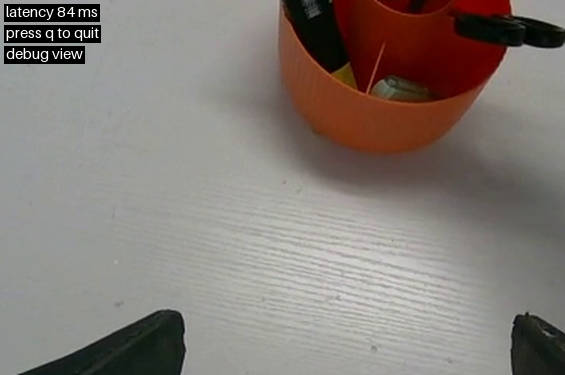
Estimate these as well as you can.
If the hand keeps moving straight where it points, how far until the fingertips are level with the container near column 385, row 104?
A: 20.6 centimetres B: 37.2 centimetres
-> A
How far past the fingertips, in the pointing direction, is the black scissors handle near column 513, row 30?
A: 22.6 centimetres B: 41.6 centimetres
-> A
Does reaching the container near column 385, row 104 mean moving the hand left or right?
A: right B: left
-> A
